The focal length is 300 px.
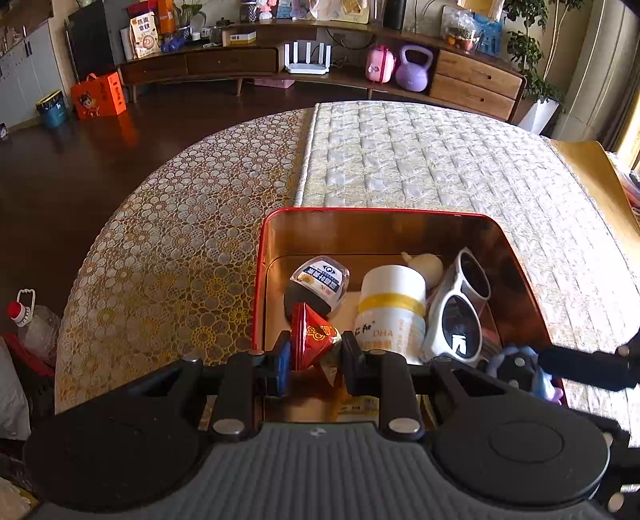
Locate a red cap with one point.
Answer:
(14, 309)

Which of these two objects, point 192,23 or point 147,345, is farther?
point 192,23

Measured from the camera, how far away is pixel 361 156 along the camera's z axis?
35.6cm

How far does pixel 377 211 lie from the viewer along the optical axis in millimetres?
203

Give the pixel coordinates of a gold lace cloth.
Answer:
(168, 248)

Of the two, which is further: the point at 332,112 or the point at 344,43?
the point at 344,43

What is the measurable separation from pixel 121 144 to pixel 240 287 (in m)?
1.614

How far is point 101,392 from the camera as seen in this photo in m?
0.175

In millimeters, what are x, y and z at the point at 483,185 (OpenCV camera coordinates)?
(219, -108, 343)

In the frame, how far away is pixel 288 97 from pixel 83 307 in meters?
1.686

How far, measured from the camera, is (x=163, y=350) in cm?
20.2

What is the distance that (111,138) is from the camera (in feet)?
4.403

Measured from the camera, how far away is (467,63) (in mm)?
1136

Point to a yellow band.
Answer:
(392, 304)

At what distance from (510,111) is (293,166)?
1624 mm

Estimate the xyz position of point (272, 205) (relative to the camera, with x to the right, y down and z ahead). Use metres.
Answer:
(-0.046, -0.063, 0.301)

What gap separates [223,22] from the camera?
4.281 ft

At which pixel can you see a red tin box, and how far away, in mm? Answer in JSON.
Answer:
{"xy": [380, 214], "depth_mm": 205}

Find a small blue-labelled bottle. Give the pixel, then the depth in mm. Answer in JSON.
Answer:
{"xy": [320, 280], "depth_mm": 208}

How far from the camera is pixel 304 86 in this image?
65.71 inches

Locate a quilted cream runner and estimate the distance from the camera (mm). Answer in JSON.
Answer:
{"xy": [420, 160], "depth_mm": 361}

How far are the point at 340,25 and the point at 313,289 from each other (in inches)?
64.59

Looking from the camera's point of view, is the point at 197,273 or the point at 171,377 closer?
the point at 171,377
